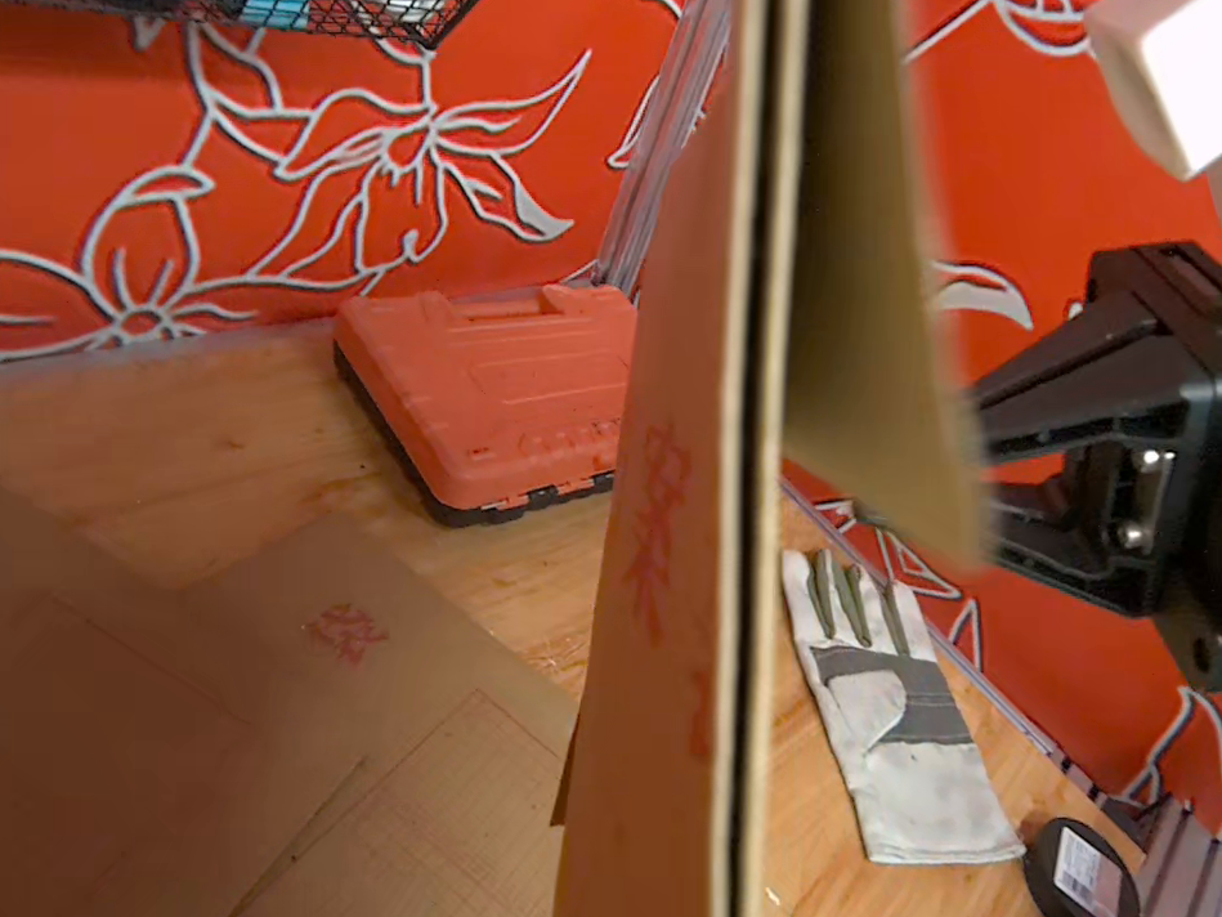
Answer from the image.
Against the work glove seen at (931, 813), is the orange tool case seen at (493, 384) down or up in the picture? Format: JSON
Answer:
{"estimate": "up"}
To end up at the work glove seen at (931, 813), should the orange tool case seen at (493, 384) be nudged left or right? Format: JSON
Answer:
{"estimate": "right"}
